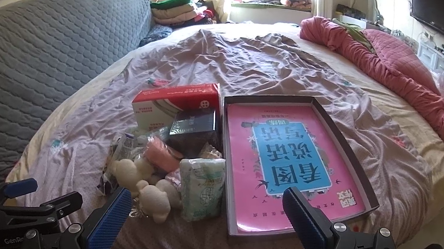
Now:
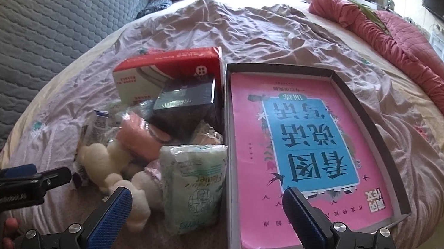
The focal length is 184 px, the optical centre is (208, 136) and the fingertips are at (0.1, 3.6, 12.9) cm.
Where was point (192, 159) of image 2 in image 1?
[202, 167]
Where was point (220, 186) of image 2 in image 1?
[221, 186]
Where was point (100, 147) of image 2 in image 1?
[129, 162]
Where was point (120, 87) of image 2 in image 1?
[138, 115]
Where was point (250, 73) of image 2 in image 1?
[243, 104]
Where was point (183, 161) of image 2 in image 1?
[196, 168]
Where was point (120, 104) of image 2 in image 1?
[139, 129]
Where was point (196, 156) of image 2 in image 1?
[205, 165]
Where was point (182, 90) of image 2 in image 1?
[190, 120]
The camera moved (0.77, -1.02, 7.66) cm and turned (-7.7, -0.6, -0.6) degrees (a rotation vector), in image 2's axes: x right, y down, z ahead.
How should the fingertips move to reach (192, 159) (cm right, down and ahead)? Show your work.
Match in image 1: (202, 167)
Lens distortion: small
Corrected for the turn = (202, 167) rotated by (7.7, 0.6, 0.6) degrees = (204, 142)
Parallax in y = 142 - 159 = -17 px
Pixels from centre = 142 - 136 = 6 px
Depth = (focal length * move down - pixels from centre * move ahead) / parallax = (184 * (-1.02) - 6 * 7.66) / (-17) = (-187.68 - 45.96) / (-17) = -233.64 / (-17) = 13.7 cm
Right of the camera = (x - centre x) * depth / focal length = (192 - 208) * 13.7 / 184 = -1.2 cm
Down from the camera = (y - centre y) * depth / focal length = (159 - 136) * 13.7 / 184 = 1.7 cm
From the fingertips = (right, down, depth) - fingertips = (-1.2, 1.7, 13.7) - (0.1, 3.6, 12.9) = (-1.3, -1.9, 0.8) cm
Would closing now pinch that exact spot? maybe
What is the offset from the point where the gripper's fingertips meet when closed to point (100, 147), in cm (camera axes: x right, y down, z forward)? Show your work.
Match in image 1: (129, 162)
Lens distortion: too large to triangulate
Estimated depth ~ 18.6 cm
Right of the camera ~ -12.5 cm
Down from the camera ~ 1.4 cm
From the fingertips = (right, down, depth) - fingertips = (-12.5, 1.4, 18.6) - (0.1, 3.6, 12.9) = (-12.6, -2.2, 5.7) cm
Would closing now pinch that exact spot? no
